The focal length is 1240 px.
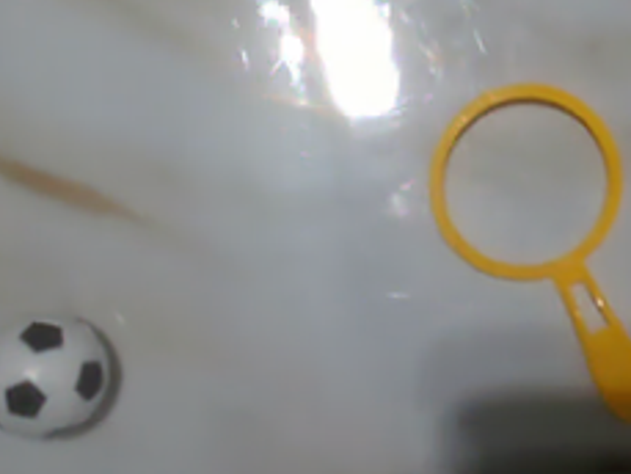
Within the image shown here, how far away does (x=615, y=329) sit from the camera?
1.233 ft

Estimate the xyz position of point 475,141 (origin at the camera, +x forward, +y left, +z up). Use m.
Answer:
(0.378, -0.048, 0.029)

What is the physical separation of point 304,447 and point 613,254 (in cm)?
11.1

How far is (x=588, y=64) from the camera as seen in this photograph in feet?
1.229

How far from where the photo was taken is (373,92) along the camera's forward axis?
0.380m

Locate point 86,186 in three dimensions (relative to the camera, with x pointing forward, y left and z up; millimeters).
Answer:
(387, 67, 15)

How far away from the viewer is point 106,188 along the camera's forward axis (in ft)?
1.270

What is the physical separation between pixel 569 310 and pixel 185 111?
13.1 cm

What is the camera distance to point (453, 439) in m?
0.381

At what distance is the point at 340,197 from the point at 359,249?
17 millimetres

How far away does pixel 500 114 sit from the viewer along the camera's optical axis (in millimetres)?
377

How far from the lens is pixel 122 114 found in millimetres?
386

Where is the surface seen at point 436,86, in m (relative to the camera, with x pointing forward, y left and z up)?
(0.379, -0.037, 0.046)

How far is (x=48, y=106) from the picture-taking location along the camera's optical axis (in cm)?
38.8

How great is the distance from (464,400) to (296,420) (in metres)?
0.051

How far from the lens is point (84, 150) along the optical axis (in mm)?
387

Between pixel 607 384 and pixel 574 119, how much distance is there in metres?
0.082

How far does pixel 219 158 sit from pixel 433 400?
98mm
